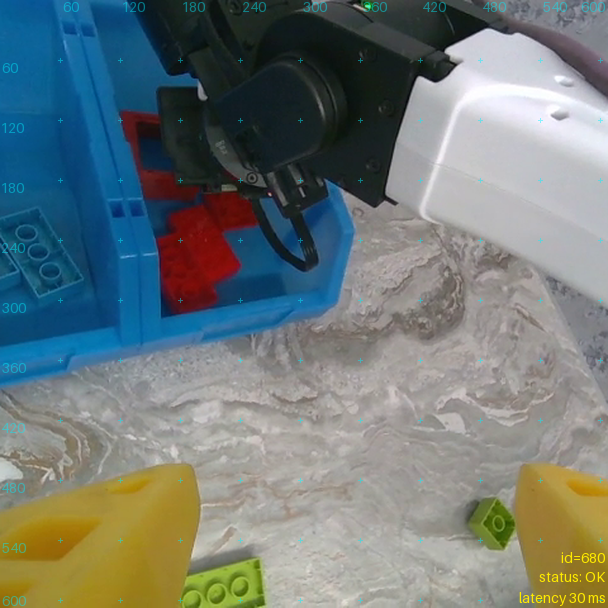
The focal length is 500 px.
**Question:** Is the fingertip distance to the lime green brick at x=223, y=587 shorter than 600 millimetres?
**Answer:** yes

